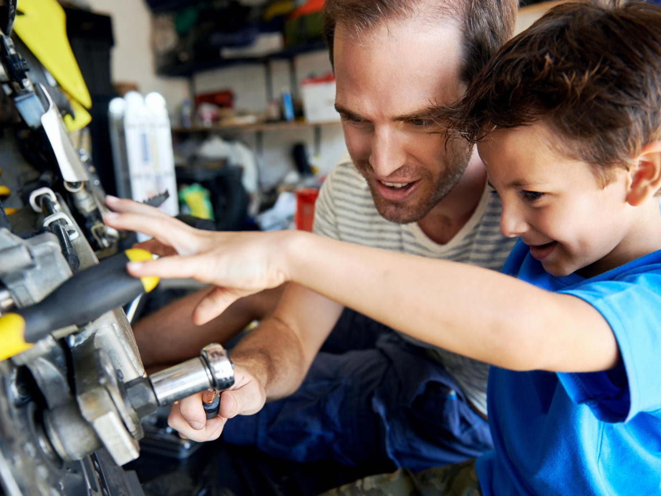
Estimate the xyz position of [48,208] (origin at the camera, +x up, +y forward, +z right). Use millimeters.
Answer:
(61, 716, -432)

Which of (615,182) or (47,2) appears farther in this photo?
(47,2)

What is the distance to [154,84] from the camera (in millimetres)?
3449

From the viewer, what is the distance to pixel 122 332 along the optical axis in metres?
0.55

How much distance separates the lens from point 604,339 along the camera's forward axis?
455mm

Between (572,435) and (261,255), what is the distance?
485 mm

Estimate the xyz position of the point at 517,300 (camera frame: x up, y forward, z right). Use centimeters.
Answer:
(-5, 44, 17)

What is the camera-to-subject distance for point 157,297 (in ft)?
5.10

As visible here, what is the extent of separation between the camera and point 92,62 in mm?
2146

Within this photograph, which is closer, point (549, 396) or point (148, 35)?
point (549, 396)

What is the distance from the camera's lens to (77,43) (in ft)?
6.83

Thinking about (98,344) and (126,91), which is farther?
(126,91)

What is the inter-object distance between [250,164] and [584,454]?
2.77 metres

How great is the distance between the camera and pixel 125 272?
408 millimetres

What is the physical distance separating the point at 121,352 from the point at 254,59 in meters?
2.92

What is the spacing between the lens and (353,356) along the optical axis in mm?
1193

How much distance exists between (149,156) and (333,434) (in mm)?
1621

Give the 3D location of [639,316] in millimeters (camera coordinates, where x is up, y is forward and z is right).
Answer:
(-68, 468, 305)

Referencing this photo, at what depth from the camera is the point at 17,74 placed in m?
0.72

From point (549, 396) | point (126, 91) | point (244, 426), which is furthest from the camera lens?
point (126, 91)

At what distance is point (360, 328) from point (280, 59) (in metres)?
2.42

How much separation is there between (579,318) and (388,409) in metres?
0.64

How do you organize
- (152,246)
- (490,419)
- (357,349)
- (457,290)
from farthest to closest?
(357,349), (490,419), (152,246), (457,290)
